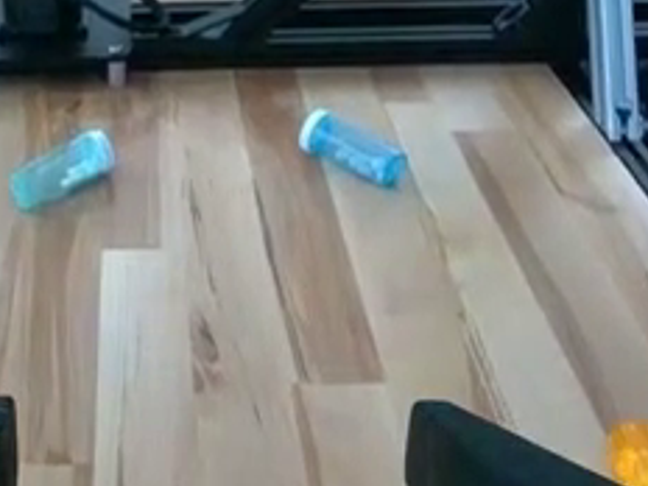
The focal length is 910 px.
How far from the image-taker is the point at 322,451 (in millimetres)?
386

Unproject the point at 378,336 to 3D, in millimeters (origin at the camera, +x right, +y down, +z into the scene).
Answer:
(24, 45, 446)

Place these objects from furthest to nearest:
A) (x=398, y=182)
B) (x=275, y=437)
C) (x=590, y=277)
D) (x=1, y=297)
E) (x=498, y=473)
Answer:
(x=398, y=182) → (x=590, y=277) → (x=1, y=297) → (x=275, y=437) → (x=498, y=473)

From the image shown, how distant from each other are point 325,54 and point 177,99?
0.380 feet

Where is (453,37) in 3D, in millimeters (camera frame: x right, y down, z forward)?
(87, -144, 673)

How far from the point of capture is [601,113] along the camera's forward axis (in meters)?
0.623

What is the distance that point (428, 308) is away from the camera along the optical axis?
0.467m

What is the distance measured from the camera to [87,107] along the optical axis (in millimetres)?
592

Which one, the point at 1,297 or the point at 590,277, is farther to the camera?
the point at 590,277

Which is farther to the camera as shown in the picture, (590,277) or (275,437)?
(590,277)

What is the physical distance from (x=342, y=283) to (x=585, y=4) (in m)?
0.307

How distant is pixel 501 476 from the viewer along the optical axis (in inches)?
3.49

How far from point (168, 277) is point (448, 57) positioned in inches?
12.17

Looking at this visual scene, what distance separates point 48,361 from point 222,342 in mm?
83

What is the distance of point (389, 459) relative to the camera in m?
0.387

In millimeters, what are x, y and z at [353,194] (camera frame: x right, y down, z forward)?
(14, -28, 540)

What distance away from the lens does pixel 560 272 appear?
50.1cm

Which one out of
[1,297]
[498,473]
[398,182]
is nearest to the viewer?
[498,473]

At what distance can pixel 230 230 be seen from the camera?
0.501m

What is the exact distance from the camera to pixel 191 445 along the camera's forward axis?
1.245 feet

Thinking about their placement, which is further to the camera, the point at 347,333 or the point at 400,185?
the point at 400,185

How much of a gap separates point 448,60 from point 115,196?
0.282 m

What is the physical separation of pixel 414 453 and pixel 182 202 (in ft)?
1.378
